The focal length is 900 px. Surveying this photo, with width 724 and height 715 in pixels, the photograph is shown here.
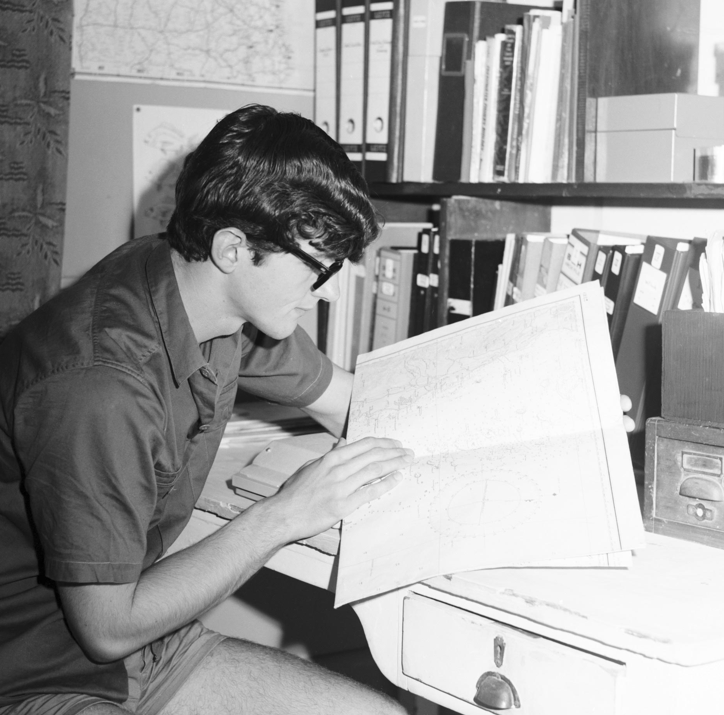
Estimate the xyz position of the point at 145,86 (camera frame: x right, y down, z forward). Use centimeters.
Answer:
(-46, -57, 191)

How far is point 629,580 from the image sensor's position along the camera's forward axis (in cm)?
99

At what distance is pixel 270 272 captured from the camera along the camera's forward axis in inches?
43.7

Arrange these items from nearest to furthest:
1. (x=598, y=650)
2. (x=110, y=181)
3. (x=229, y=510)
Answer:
(x=598, y=650)
(x=229, y=510)
(x=110, y=181)

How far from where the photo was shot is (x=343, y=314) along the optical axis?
6.55 ft

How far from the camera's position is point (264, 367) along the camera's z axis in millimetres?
1408

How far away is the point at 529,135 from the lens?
62.2 inches

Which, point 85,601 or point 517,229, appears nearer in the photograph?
point 85,601

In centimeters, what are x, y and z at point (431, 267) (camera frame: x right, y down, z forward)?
(14, -18, 178)

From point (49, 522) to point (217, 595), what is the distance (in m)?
0.22

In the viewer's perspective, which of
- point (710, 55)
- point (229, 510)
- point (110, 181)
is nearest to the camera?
point (229, 510)

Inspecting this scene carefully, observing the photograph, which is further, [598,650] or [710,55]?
[710,55]

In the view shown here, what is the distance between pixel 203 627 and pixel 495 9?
3.98 feet

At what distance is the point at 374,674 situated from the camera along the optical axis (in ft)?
7.04

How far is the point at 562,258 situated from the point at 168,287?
74cm

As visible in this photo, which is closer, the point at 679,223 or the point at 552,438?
the point at 552,438

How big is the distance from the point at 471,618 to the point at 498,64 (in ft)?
3.38

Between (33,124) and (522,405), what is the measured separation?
3.72ft

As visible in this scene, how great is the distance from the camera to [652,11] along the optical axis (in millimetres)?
1540

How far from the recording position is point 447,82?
1725 mm

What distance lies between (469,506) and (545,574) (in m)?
0.12

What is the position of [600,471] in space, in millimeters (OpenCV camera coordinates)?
(256, 122, 967)

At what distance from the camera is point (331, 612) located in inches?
82.3
